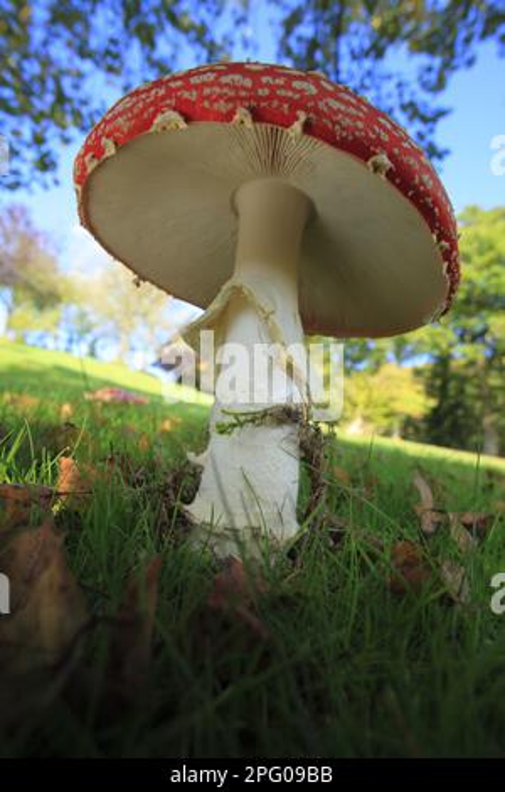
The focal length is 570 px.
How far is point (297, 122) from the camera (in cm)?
18.7
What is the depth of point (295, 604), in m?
0.160
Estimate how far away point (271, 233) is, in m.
0.245
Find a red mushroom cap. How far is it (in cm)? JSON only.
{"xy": [266, 110], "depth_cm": 18.7}
